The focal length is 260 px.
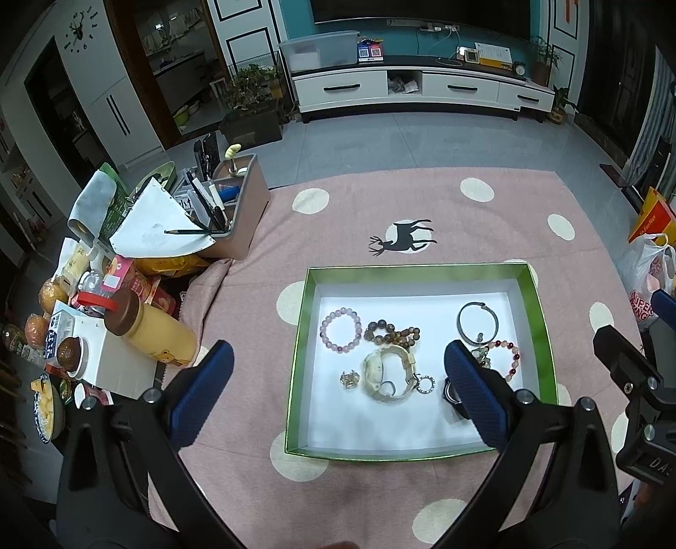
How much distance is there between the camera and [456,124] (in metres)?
1.424

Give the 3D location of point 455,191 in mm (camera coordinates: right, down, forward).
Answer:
(222, -144, 442)

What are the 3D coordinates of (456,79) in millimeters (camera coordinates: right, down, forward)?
(791, -1259, 1259)

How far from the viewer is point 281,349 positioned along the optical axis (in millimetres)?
322

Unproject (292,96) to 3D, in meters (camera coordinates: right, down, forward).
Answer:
(-0.323, -1.213, 1.539)

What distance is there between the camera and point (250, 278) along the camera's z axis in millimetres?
392

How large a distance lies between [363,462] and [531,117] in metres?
2.586

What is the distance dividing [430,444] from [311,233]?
35.6cm

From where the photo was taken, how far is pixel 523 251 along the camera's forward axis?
349 mm

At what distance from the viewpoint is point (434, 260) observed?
365mm

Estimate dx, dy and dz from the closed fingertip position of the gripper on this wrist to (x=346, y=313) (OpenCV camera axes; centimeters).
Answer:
(1.1, 2.5, 20.5)

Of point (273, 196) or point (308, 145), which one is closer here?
point (273, 196)

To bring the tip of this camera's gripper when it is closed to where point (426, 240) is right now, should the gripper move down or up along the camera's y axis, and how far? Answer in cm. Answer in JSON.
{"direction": "up", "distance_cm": 7.8}

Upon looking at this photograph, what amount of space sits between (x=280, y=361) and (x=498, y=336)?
0.286m

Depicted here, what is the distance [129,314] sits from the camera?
0.223 m

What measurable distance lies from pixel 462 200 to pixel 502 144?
134.0 centimetres

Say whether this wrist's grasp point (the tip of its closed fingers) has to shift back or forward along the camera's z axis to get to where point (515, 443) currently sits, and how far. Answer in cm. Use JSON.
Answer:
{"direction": "back", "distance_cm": 8.6}

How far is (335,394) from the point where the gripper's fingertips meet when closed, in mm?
188

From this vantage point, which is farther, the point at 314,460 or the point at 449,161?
the point at 449,161

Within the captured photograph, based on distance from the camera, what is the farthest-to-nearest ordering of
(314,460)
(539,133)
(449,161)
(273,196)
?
1. (539,133)
2. (449,161)
3. (273,196)
4. (314,460)

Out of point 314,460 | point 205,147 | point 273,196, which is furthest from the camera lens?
point 273,196

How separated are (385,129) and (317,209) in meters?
1.281

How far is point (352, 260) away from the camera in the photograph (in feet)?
1.267

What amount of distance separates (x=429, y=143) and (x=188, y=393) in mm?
1562

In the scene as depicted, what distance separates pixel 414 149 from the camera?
128.1 cm

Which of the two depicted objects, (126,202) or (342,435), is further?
(126,202)

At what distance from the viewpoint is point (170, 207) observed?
365 millimetres
